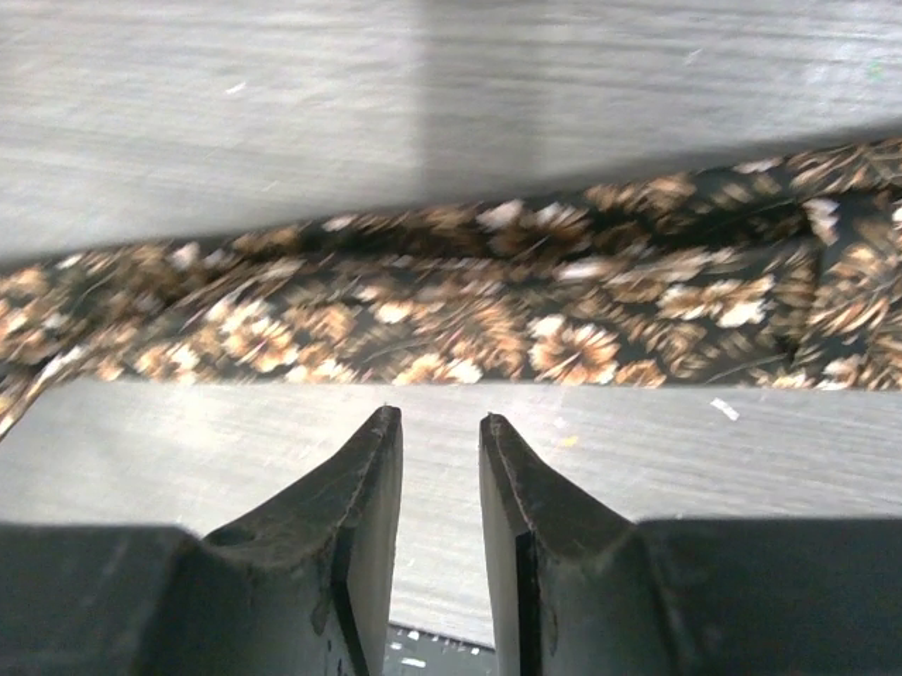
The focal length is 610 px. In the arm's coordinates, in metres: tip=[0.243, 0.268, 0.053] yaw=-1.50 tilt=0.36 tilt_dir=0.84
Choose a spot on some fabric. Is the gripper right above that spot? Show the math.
Fabric: pixel (837, 268)
Going straight down, the gripper lands at: (468, 345)
Offset right in the picture ≈ 0.081 m
Offset up in the picture ≈ 0.041 m
Picture right, in the arm's axes = (cos(yaw), sin(yaw)) = (cos(-1.50), sin(-1.50)) = (0.071, -0.997)
Picture up, in the arm's axes = (-sin(yaw), cos(yaw)) = (0.997, 0.071)
Move = offset right * picture right + offset up * picture up = 0.081 * (0.071, -0.997) + 0.041 * (0.997, 0.071) = (0.047, -0.078) m
Target = tip + move = (0.243, 0.268) + (0.047, -0.078) = (0.290, 0.190) m
Length of the move = sqrt(0.047^2 + (-0.078)^2) = 0.091 m
Lined up (within 0.02 m)? 0.091 >= 0.02, so no
